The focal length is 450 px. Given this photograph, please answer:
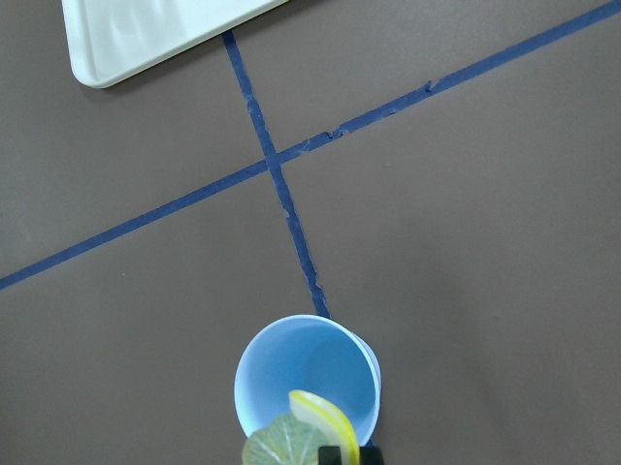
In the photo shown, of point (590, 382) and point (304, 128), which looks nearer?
point (590, 382)

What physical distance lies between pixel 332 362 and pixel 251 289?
0.081 metres

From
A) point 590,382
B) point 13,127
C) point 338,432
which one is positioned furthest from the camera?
point 13,127

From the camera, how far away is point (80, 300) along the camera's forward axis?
14.95 inches

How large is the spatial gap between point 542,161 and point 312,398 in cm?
22.7

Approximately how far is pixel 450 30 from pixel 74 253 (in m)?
0.358

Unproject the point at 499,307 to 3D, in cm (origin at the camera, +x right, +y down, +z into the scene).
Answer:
(12.1, 4.9, 28.9)

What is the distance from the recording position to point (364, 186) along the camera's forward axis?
329 millimetres

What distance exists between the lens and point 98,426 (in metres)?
0.353

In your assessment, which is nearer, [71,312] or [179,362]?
[179,362]

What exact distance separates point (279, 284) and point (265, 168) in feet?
0.305

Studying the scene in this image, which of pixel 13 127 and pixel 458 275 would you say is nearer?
pixel 458 275

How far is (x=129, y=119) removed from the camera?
0.402 m

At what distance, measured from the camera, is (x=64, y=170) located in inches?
16.20

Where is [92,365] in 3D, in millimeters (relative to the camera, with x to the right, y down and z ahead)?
(-178, 110, 365)

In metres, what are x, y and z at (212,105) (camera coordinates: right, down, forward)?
(-0.084, -0.107, 0.380)

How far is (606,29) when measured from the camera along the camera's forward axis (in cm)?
30.2

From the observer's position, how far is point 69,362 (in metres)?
0.371

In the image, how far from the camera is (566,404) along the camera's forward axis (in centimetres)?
26.9

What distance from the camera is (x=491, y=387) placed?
28.2cm

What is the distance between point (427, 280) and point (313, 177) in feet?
0.371

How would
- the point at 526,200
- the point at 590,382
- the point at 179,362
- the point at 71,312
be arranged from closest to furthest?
1. the point at 590,382
2. the point at 526,200
3. the point at 179,362
4. the point at 71,312

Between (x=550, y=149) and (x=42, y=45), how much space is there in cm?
47.8
